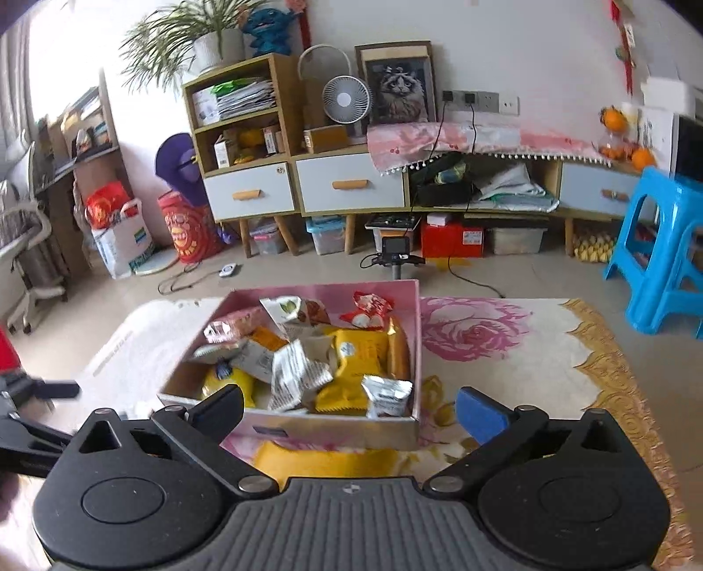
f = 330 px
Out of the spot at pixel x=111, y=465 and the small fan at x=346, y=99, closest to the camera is the spot at pixel x=111, y=465.
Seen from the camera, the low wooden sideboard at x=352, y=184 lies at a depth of 104 centimeters.
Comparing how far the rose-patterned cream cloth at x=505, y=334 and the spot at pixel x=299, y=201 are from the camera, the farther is the spot at pixel x=299, y=201.
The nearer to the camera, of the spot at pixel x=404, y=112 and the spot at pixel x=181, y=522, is the spot at pixel x=181, y=522.
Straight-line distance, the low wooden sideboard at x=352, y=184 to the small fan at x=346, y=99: 32 centimeters.
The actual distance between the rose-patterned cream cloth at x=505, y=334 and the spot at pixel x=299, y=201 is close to 96 centimeters.
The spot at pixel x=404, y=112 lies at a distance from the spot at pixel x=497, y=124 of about 37 centimeters.
